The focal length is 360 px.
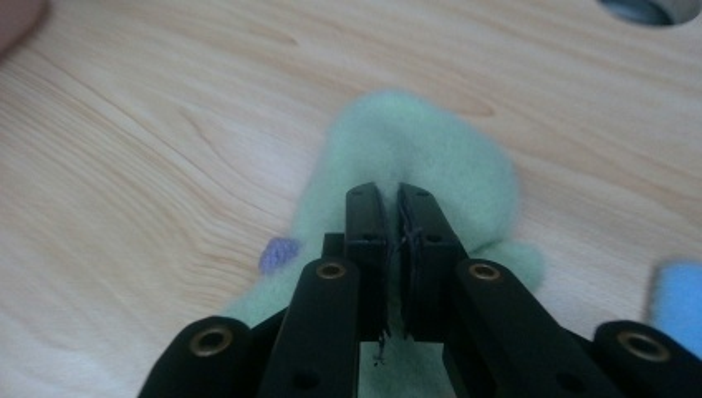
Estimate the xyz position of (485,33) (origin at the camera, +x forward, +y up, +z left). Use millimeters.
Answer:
(173, 79, -65)

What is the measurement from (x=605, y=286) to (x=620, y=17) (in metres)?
0.14

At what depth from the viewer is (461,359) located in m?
0.07

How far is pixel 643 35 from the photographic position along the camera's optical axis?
6.58 inches

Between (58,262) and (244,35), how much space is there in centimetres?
12.8

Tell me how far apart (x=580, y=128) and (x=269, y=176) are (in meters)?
0.13

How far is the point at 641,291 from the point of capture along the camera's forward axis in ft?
0.40

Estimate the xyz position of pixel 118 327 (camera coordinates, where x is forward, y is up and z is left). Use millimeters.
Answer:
(124, -45, 81)

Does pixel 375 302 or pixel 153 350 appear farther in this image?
pixel 153 350

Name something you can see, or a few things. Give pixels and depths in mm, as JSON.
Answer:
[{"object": "green sock", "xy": [414, 156], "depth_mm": 133}]

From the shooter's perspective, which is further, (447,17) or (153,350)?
(447,17)

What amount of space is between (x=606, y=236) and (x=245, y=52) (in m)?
0.17

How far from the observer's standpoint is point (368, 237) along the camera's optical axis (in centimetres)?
7.9

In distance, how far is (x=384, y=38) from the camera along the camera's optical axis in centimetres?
17.4

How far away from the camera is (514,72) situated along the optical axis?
162 millimetres

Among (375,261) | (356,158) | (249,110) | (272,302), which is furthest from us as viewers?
(249,110)

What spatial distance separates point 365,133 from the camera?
0.454ft

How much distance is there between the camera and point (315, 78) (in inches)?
6.54
